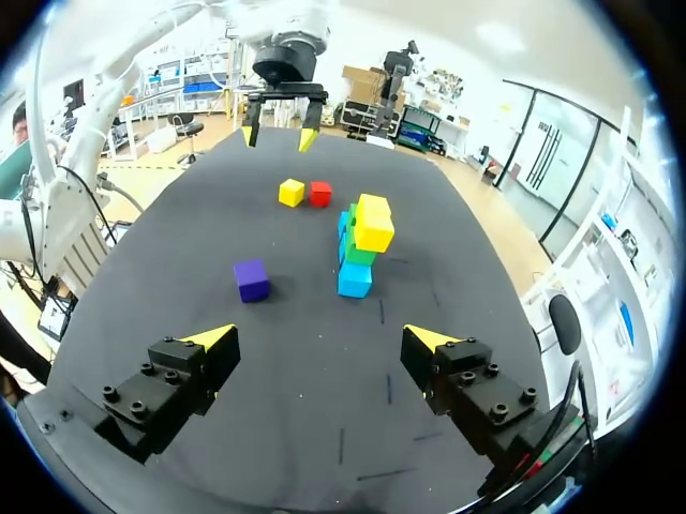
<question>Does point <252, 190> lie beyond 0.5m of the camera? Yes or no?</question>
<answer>no</answer>
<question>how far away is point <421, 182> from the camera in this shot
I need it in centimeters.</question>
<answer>53.6cm</answer>
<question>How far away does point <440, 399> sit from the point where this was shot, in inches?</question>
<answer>2.5in</answer>
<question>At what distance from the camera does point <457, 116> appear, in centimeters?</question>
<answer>338.2cm</answer>
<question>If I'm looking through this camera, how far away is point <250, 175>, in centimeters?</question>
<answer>40.7cm</answer>
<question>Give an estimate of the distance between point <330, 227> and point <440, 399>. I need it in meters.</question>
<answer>0.288m</answer>
